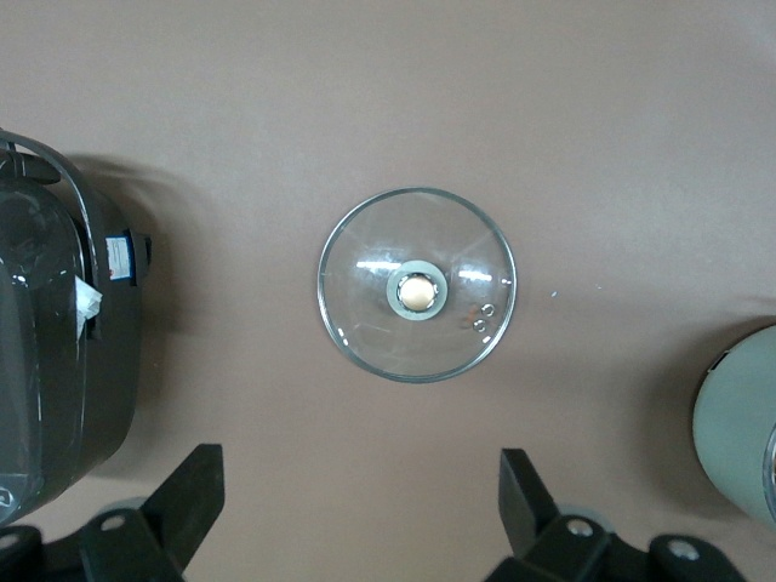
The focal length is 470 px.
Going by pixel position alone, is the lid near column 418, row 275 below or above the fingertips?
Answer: above
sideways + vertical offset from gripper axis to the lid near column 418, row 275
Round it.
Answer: right by 4 centimetres and up by 5 centimetres
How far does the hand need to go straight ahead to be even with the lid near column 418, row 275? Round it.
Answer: 36 centimetres
